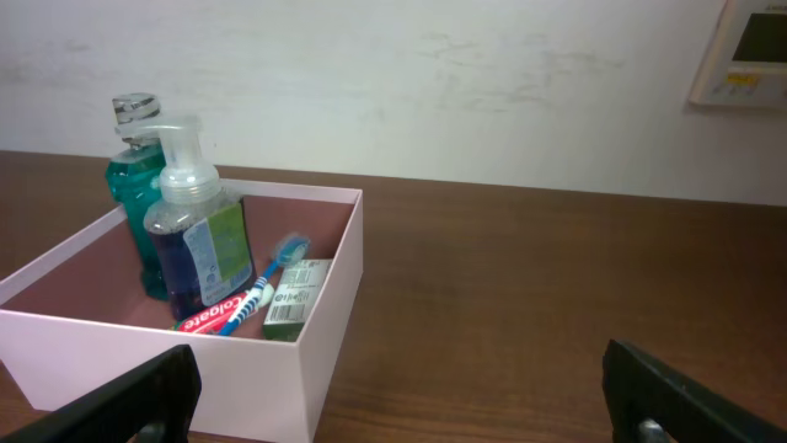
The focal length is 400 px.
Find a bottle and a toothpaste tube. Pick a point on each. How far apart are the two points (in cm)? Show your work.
Bottle: at (194, 225), depth ≈ 30.1 cm
Toothpaste tube: at (205, 321), depth ≈ 32.0 cm
Difference in the image plane ≈ 7.7 cm
Depth difference = 32.0 - 30.1 = 1.9 cm
Total distance = √(difference in the image plane² + depth difference²) = √(7.7² + 1.9²) = 7.9 cm
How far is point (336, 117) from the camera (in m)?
0.601
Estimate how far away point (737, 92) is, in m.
0.515
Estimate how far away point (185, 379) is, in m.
0.092
